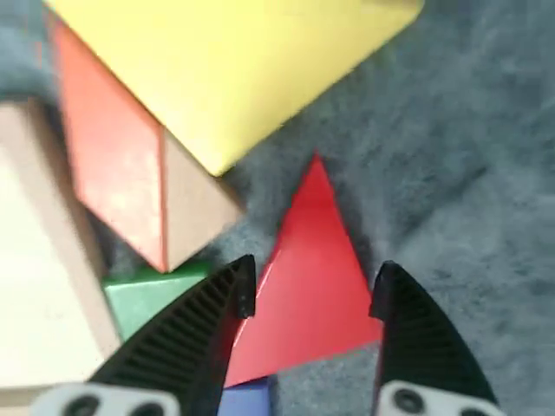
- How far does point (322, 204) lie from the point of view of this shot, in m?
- 0.121 m
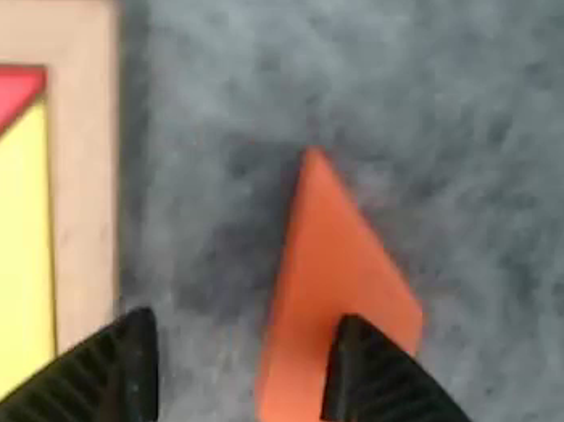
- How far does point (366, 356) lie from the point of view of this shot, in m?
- 0.110 m
